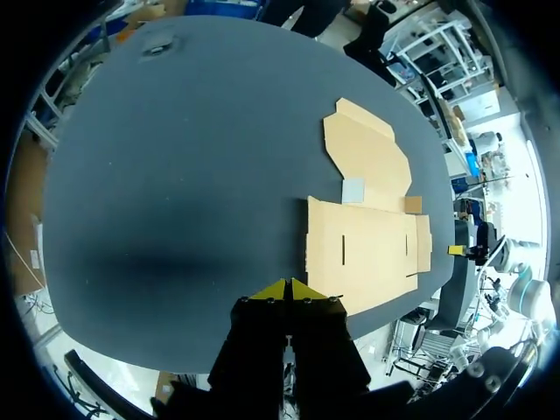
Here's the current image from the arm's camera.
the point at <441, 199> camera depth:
486 millimeters
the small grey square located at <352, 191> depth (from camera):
263 millimeters
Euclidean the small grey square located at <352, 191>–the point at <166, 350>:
344 millimeters
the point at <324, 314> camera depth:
69 millimeters
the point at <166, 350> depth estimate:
147 millimeters
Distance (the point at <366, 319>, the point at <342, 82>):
497 millimeters
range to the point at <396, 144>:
377 millimeters
